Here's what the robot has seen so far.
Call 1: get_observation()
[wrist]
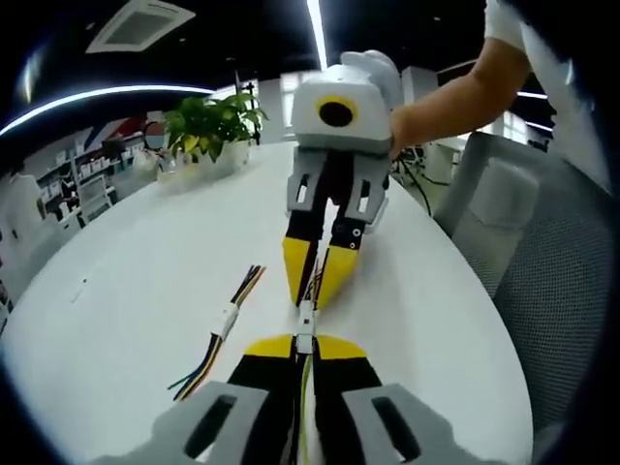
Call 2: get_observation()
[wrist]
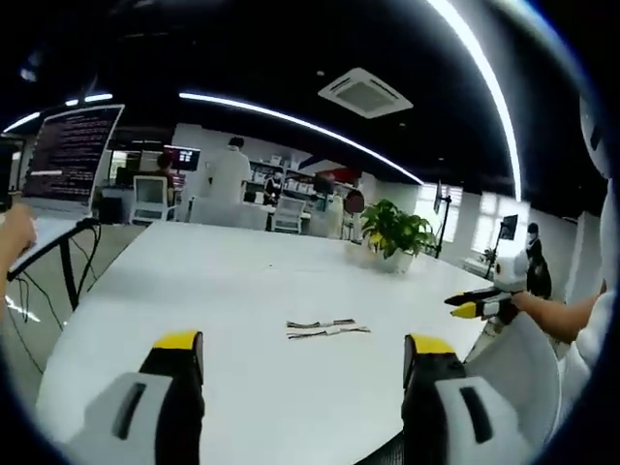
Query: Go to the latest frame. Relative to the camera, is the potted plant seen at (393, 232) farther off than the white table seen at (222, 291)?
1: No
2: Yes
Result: 2
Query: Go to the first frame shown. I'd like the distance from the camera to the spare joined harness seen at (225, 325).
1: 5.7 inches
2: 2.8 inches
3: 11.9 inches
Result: 1
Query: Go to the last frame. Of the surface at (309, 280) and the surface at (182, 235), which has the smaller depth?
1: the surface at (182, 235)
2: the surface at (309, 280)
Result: 2
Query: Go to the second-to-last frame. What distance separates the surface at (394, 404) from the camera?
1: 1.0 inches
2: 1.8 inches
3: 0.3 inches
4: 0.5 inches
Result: 2
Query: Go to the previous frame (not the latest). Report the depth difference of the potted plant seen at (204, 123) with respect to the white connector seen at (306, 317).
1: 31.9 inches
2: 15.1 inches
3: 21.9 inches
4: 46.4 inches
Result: 2
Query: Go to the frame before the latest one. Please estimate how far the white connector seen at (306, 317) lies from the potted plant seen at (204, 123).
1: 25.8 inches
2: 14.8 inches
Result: 1
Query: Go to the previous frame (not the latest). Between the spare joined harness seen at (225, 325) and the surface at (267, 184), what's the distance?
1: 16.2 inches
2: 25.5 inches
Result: 1
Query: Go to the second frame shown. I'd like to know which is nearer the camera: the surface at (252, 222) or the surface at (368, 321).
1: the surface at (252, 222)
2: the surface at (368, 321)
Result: 2
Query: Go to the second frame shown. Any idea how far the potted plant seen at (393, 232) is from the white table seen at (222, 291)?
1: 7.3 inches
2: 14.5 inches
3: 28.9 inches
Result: 3
